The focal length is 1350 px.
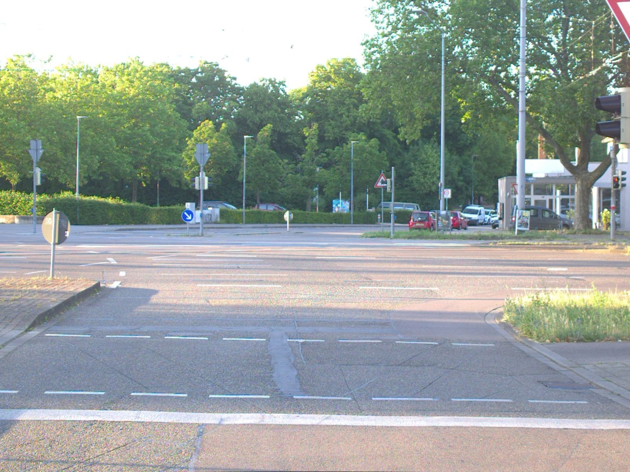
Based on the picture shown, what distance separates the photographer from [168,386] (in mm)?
12074

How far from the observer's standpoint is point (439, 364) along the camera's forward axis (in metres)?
14.3

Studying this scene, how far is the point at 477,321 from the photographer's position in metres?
19.2

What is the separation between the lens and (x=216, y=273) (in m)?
28.2

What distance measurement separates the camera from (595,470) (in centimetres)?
852

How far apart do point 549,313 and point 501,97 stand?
56.6 metres

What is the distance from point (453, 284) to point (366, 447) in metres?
17.6

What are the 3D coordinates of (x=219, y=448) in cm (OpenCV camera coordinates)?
(-64, 141, 898)

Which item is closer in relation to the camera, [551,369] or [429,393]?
[429,393]

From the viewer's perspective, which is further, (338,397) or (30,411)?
(338,397)

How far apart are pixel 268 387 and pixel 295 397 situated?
2.55ft

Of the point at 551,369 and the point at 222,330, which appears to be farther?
the point at 222,330

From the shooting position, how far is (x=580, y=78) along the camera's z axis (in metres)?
65.0

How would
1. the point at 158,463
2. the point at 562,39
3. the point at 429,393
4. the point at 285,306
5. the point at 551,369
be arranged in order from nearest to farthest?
the point at 158,463 < the point at 429,393 < the point at 551,369 < the point at 285,306 < the point at 562,39

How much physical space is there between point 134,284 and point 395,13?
4621 centimetres

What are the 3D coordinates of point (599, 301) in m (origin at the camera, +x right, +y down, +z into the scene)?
(4.54, 1.05, 21.57)

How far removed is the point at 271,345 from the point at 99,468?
7.30m

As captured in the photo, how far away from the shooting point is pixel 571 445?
30.6 feet

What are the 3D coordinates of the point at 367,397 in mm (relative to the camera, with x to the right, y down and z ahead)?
(455, 1387, 11640)

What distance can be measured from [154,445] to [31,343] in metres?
6.50

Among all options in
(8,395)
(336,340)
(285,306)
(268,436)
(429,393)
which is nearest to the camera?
(268,436)

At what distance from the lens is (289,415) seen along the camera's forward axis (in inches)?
413

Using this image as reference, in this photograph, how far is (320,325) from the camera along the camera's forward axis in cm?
1795
